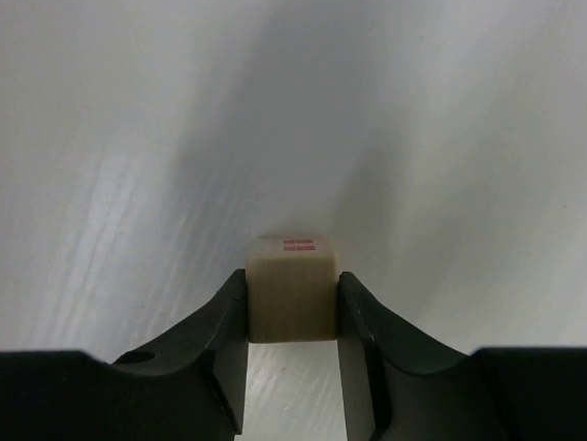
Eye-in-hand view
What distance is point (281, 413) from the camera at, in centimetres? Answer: Roughly 16.6 centimetres
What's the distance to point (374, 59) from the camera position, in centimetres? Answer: Roughly 14.6 centimetres
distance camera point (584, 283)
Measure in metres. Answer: Roughly 0.158 metres
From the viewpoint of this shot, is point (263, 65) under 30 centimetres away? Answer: Yes
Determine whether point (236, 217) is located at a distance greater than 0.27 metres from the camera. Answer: No
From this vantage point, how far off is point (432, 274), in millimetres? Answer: Roughly 158 millimetres
